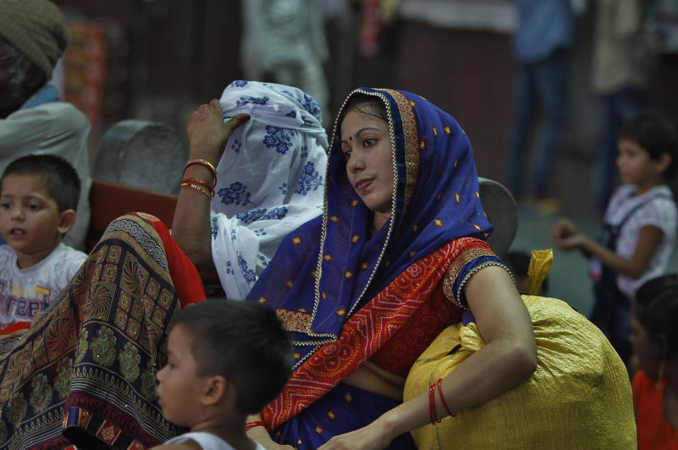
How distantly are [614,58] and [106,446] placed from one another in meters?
9.43

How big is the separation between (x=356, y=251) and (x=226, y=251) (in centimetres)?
73

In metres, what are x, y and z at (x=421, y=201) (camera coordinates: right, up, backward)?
(0.24, 0.07, -4.55)

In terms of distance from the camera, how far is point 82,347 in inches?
164

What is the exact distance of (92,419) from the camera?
408 cm

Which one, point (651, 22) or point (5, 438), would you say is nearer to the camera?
point (5, 438)

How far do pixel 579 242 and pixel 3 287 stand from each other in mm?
3003

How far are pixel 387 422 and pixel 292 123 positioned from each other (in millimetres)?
2054

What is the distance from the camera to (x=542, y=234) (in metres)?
12.1

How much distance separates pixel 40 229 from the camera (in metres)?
5.69

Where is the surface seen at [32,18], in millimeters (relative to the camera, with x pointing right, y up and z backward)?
(-1281, 861, -6645)

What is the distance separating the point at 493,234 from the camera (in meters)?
5.32

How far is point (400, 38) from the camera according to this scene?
58.3 ft

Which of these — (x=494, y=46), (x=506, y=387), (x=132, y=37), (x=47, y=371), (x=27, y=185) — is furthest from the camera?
(x=132, y=37)

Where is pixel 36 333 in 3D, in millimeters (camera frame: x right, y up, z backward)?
(-878, -316, -4621)

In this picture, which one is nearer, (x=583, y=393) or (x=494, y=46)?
(x=583, y=393)

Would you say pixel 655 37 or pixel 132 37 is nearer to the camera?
pixel 655 37

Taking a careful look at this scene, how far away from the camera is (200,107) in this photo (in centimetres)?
556

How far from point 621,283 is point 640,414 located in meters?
1.94

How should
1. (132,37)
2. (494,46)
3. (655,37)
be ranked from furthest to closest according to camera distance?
(132,37) → (494,46) → (655,37)

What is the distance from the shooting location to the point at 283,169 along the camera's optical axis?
5.74 m

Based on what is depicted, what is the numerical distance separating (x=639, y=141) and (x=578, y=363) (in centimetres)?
404

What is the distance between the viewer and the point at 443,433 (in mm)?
3943
